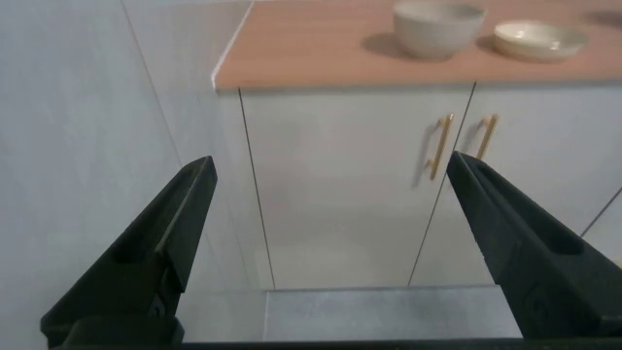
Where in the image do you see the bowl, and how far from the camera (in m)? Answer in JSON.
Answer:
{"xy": [438, 25], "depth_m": 0.466}

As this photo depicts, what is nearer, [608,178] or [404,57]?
[404,57]

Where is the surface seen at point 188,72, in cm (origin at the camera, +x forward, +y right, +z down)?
(39.0, -15.0, -13.0)

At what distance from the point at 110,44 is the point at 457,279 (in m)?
1.00

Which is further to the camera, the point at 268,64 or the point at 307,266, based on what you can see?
the point at 307,266

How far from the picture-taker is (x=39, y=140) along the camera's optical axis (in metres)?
0.18

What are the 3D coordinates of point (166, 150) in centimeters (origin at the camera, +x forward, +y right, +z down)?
(33.6, -15.2, -2.9)

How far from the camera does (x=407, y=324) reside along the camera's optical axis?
0.97 metres

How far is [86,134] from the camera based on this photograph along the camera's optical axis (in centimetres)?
22.0

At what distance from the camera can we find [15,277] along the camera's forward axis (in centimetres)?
16.8

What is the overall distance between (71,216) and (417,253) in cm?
79.5

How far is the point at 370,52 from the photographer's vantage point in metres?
0.54

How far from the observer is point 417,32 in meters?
0.49

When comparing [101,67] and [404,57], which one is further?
[404,57]

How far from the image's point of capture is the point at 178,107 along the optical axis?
36.6 centimetres

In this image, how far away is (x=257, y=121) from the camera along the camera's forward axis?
0.55 meters

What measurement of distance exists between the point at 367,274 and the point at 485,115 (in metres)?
0.54

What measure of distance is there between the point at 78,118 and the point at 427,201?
0.66 m
